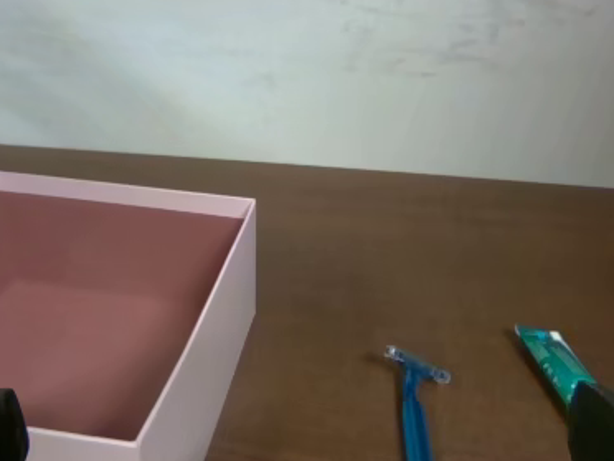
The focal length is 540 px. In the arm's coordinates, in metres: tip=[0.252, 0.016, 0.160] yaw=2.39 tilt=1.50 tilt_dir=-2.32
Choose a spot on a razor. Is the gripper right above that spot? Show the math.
Razor: pixel (418, 428)
Spot straight below the gripper: below the picture
Offset right in the picture ≈ 0.081 m
Offset up in the picture ≈ 0.142 m
Picture right, in the arm's axes = (cos(yaw), sin(yaw)) = (cos(2.39), sin(2.39)) = (-0.731, 0.683)
Picture up, in the arm's axes = (-sin(yaw), cos(yaw)) = (-0.683, -0.731)
Move = offset right × picture right + offset up × picture up = 0.081 × (-0.731, 0.683) + 0.142 × (-0.683, -0.731) = (-0.156, -0.048) m
Target = tip + move = (0.252, 0.016) + (-0.156, -0.048) = (0.096, -0.032) m
Distance to move = √((-0.156)² + (-0.048)²) = 0.163 m
Lined up (within 0.02 m)? 0.163 ≥ 0.02, so no
